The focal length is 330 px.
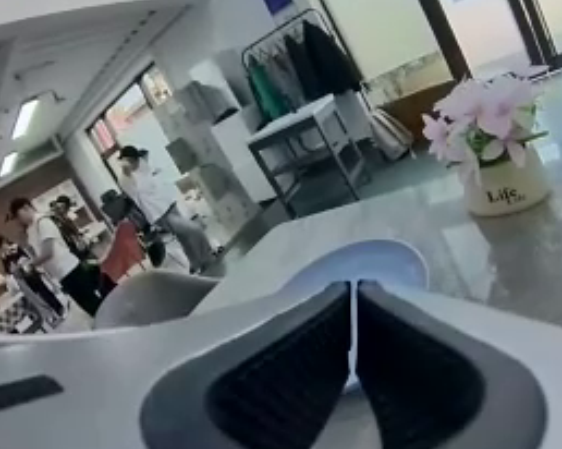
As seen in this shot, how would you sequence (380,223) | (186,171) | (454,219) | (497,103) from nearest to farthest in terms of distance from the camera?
(497,103) → (454,219) → (380,223) → (186,171)

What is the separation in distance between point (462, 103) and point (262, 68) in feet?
9.757

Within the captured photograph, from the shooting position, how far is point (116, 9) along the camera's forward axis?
2.367m

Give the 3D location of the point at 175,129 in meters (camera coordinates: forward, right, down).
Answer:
(3.834, -1.282, -1.061)

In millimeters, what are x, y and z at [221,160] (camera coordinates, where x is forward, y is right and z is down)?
(3757, -691, -702)

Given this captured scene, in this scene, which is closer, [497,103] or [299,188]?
[497,103]

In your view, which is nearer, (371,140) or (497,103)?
(497,103)

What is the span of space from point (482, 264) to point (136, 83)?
5.513 m

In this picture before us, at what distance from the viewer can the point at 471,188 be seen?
15.75 inches

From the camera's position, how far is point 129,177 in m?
3.137

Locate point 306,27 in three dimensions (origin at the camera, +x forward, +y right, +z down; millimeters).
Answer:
(2506, 159, -1684)

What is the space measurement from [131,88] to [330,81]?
12.141 ft

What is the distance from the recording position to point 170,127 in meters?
3.857

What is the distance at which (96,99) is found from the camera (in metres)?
4.984

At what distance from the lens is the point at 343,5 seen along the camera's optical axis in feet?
8.719

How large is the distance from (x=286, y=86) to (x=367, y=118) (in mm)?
859

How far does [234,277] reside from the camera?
72.5 centimetres

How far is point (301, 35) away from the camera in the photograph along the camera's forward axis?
2611 millimetres

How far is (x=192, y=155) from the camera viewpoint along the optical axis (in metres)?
3.926

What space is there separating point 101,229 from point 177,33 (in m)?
4.017

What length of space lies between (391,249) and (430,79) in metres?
2.874

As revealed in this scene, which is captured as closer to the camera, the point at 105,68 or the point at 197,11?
the point at 197,11

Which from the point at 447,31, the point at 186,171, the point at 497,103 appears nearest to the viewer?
the point at 497,103
